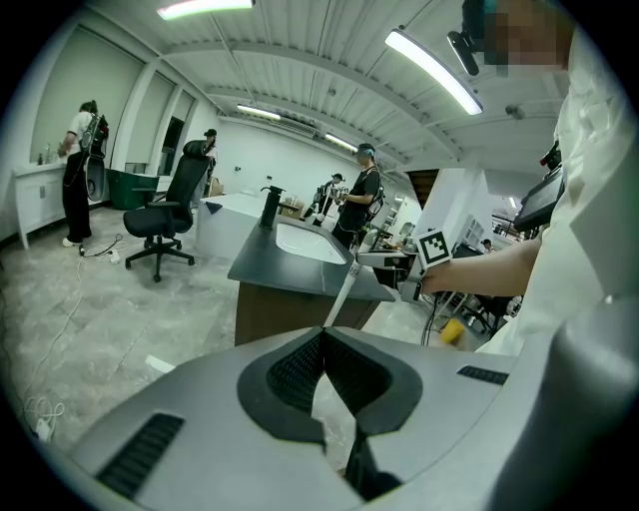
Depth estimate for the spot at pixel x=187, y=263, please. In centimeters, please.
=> 119.5
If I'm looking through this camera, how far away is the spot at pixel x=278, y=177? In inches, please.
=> 168.9
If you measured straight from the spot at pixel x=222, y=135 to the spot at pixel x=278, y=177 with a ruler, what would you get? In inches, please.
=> 88.6
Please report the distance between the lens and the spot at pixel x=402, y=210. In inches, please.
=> 156.5
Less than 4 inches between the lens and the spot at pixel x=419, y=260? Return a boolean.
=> False
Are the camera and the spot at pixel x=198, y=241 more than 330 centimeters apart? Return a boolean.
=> False
